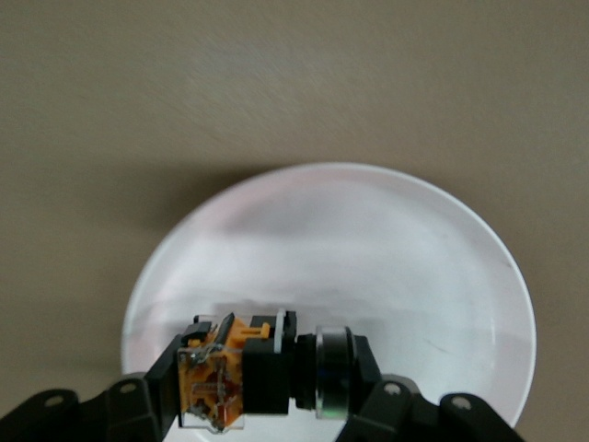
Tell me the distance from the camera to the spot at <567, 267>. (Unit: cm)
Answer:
17.4 centimetres.
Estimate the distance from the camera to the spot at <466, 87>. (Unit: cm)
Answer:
15.6 centimetres.
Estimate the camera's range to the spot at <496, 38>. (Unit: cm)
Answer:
15.2 centimetres.
